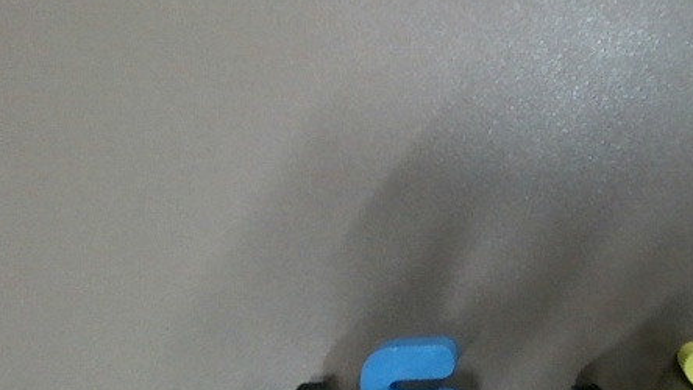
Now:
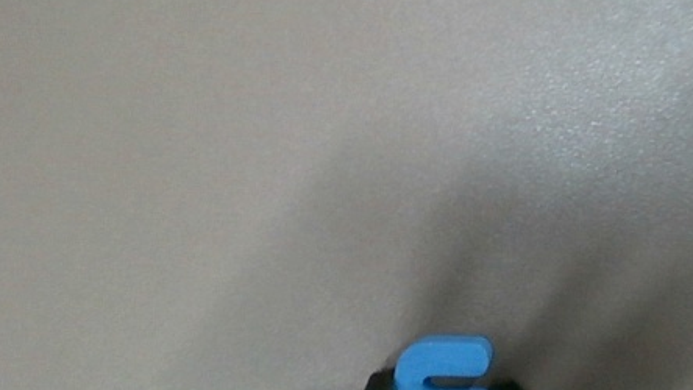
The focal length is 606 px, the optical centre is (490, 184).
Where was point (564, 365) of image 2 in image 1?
[480, 365]
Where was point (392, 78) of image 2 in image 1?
[294, 84]
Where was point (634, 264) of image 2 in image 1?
[545, 261]
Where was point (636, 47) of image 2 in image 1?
[537, 43]
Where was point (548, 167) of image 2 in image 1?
[455, 168]
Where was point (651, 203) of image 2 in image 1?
[559, 200]
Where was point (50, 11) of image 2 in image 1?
out of view
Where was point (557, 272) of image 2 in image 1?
[469, 272]
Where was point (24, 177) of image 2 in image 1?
out of view
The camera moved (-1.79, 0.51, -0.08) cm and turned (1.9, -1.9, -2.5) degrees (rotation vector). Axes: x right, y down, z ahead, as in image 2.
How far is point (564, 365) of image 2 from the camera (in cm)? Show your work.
Match in image 1: (480, 365)
Lens distortion: small
With the camera's turn undone = (480, 365) rotated by (-1.9, 1.9, 2.5) degrees = (492, 387)
Shift in x = 492 - 564 = -72 px
Pixels from centre = 492 - 490 = 2 px
Depth = (focal length × move right - pixels from centre × move ahead) / shift = (606 × (-1.79) - 2 × (-0.08)) / (-72) = (-1084.74 - (-0.16)) / (-72) = -1084.58 / (-72) = 15.1 cm
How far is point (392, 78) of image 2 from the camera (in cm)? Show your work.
Match in image 1: (294, 84)
Lens distortion: small
With the camera's turn undone = (294, 84) rotated by (-1.9, 1.9, 2.5) degrees = (321, 98)
Shift in x = 321 - 392 = -71 px
Pixels from centre = 321 - 490 = -169 px
Depth = (focal length × move right - pixels from centre × move ahead) / shift = (606 × (-1.79) - (-169) × (-0.08)) / (-71) = (-1084.74 - 13.52) / (-71) = -1098.26 / (-71) = 15.5 cm
